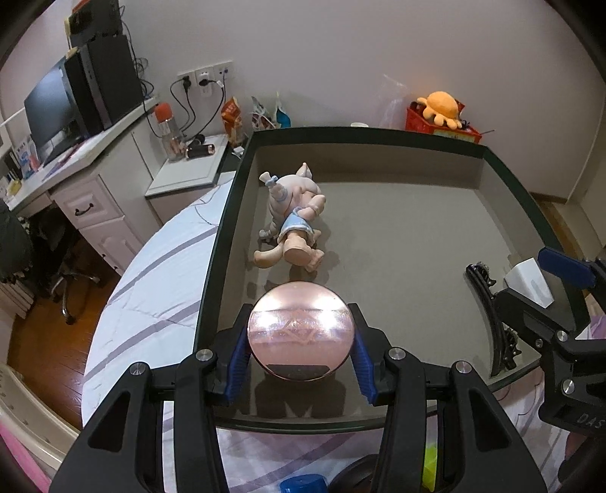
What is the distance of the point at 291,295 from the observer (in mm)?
100

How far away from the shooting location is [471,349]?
120 millimetres

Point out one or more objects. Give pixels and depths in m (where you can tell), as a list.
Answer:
- grey open tray (504,212)
- round pink metallic tin (301,336): 0.089 m

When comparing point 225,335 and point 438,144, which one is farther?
point 438,144

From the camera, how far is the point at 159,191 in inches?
28.96

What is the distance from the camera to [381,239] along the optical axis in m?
0.184

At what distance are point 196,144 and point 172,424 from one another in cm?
97.7

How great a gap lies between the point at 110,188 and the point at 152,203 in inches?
8.99

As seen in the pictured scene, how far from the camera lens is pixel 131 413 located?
1.68 inches

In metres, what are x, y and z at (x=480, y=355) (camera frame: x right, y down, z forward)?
(0.131, 0.076, 0.116)

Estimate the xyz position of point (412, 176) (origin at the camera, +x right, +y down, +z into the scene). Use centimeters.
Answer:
(12.7, -8.1, 22.8)

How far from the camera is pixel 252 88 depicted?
79.0 cm

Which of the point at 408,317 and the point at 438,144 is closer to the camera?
the point at 408,317

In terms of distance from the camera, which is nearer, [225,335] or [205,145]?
[225,335]

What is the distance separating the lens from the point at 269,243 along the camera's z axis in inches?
7.28

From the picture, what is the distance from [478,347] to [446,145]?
20.7 cm

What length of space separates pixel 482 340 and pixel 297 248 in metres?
0.153

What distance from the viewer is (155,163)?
80.2cm
